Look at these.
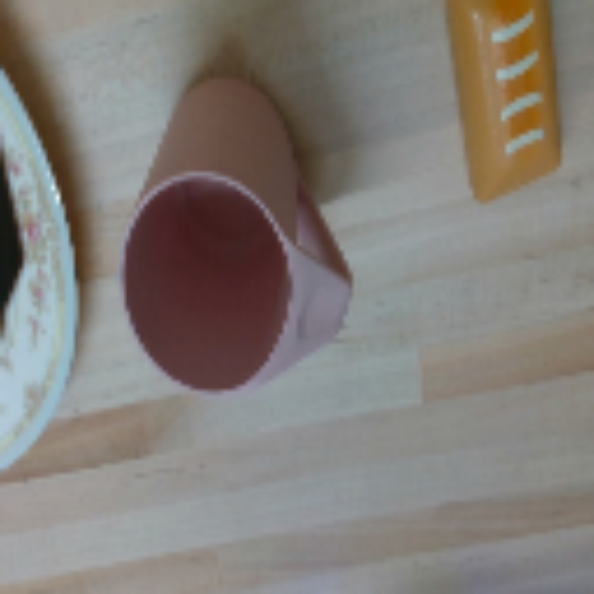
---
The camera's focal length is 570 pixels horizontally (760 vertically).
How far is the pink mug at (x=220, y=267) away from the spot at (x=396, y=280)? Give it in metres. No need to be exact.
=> 0.11
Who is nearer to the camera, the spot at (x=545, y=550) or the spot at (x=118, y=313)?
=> spot at (x=118, y=313)
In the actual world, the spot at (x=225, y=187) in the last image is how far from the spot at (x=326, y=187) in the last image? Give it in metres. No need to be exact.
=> 0.06
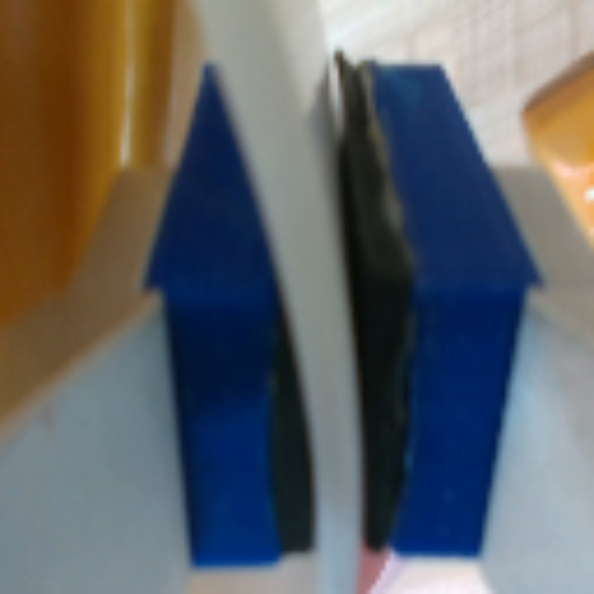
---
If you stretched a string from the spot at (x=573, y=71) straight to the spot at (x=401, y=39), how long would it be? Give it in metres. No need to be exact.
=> 0.08
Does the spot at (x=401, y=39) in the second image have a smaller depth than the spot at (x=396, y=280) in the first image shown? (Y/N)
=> Y
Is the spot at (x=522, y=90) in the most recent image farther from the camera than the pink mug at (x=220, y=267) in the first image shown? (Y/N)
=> N
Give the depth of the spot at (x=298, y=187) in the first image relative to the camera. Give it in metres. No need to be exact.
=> 0.29
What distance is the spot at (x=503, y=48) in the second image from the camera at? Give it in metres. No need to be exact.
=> 0.26
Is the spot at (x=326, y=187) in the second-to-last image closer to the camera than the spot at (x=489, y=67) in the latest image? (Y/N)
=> N
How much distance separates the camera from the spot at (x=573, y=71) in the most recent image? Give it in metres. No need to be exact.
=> 0.26
